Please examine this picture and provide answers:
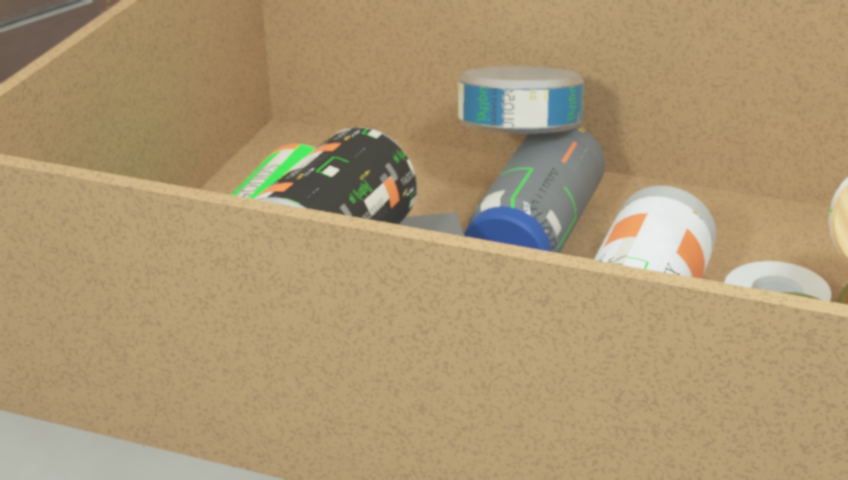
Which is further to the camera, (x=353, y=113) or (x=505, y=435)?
(x=353, y=113)

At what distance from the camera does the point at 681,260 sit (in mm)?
877

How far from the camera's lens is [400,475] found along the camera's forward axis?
76.8 cm

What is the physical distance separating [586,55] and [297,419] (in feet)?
1.301

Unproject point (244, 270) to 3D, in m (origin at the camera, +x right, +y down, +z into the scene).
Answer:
(-0.090, 0.015, 0.737)

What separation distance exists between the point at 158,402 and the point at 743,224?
43.5 cm

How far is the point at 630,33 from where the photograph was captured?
1.024m

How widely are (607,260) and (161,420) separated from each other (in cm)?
27.5

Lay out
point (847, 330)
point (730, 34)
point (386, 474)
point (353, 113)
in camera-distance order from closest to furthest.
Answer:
1. point (847, 330)
2. point (386, 474)
3. point (730, 34)
4. point (353, 113)

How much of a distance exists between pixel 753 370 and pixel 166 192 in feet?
0.977

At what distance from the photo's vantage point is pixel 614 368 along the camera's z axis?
683mm

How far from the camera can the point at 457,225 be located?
0.896 metres

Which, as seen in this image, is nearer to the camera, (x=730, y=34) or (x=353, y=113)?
(x=730, y=34)

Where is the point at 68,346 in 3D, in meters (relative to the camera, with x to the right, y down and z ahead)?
(-0.197, 0.059, 0.812)

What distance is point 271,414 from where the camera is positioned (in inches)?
30.73

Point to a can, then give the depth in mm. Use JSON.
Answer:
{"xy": [520, 99], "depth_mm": 960}

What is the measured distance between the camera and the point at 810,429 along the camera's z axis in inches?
26.01

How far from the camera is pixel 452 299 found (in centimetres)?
69.8
